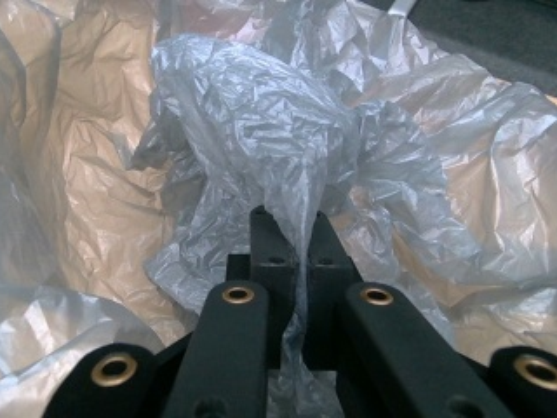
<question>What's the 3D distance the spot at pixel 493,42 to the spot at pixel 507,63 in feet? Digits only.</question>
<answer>0.4</answer>
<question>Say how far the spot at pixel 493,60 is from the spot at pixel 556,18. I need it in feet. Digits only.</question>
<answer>1.3</answer>
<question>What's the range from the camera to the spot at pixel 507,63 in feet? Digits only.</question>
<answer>4.4</answer>
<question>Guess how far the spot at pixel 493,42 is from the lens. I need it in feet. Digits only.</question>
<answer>4.6</answer>
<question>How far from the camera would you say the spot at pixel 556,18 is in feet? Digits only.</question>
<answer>4.9</answer>
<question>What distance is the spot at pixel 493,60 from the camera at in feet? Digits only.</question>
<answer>4.4</answer>
